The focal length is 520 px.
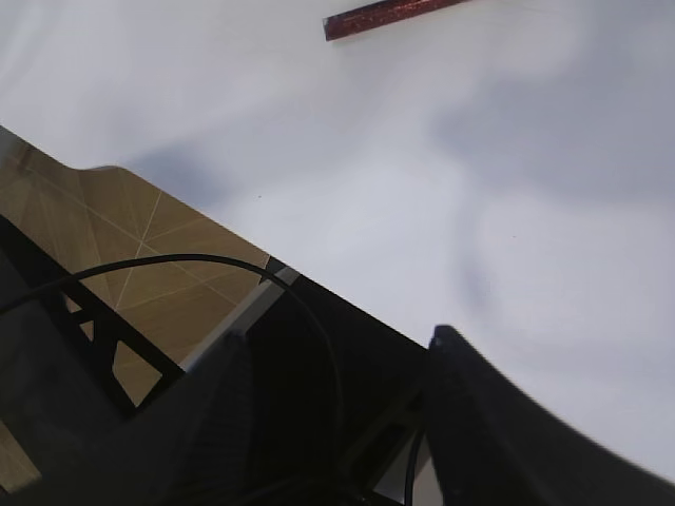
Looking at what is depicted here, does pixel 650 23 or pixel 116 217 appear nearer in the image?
pixel 650 23

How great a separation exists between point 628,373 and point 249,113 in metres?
0.293

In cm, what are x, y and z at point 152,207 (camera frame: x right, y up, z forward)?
(-47.1, 6.7, 131.1)

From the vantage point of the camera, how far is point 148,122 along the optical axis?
41.0 cm

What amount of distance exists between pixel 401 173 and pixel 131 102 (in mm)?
230

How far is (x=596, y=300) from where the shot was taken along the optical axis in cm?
29.7

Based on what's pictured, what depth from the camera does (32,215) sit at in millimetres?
1493

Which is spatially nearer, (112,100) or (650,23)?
(650,23)

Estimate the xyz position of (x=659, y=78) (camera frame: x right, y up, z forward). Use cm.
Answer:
(17.2, 8.3, 28.0)

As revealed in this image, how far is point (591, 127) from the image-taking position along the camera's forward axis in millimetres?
293

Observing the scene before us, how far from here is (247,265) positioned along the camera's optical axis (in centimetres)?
45.6

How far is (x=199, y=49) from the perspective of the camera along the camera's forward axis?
0.389 metres

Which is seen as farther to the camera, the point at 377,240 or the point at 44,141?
the point at 44,141

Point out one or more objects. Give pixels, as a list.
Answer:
- red glitter glue tube (390, 14)

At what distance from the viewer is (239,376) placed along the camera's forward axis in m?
0.105

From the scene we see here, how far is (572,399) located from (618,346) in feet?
0.134

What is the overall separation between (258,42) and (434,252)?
0.633 ft

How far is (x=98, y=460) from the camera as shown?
0.229 ft
